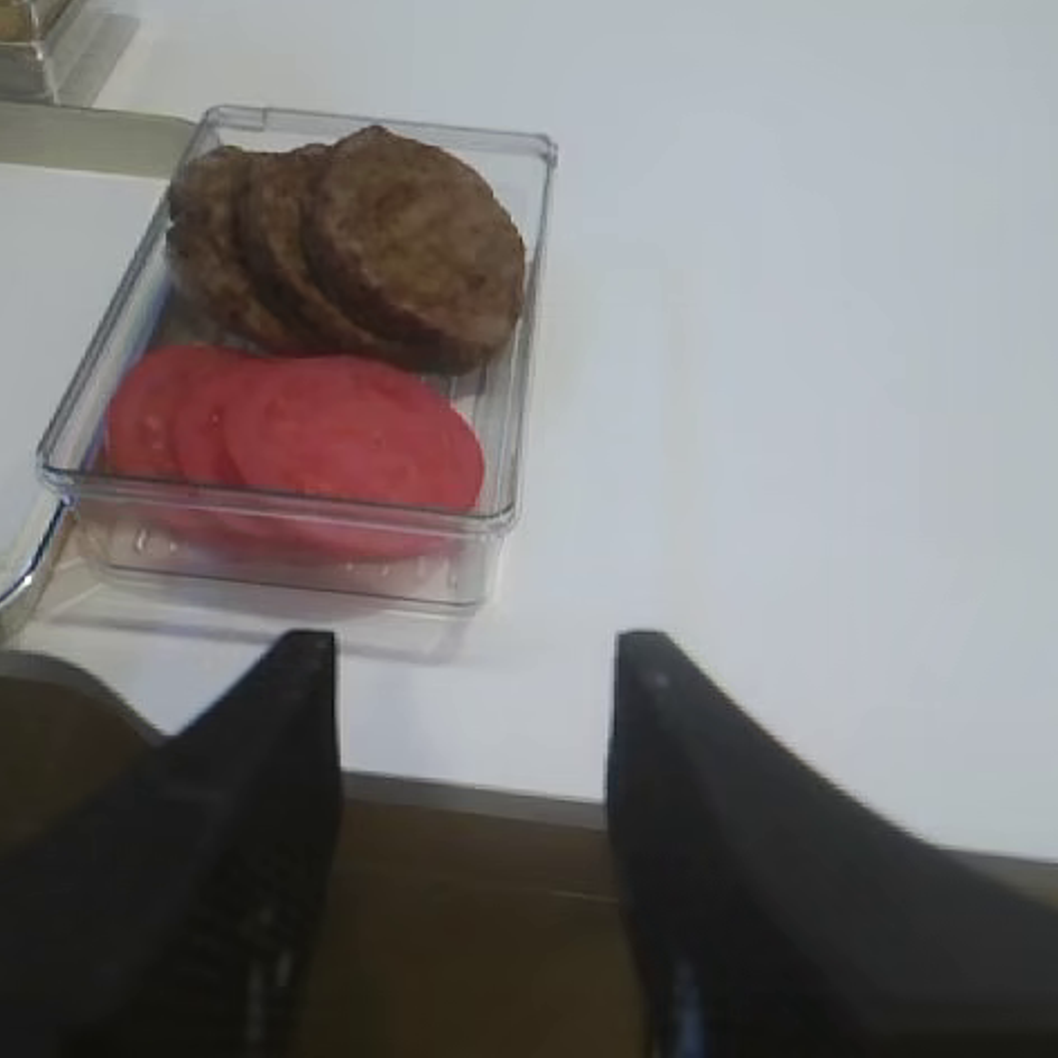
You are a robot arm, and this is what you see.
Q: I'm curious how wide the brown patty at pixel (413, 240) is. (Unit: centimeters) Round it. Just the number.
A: 8
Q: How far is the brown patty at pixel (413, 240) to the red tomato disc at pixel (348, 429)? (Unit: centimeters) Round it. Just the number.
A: 8
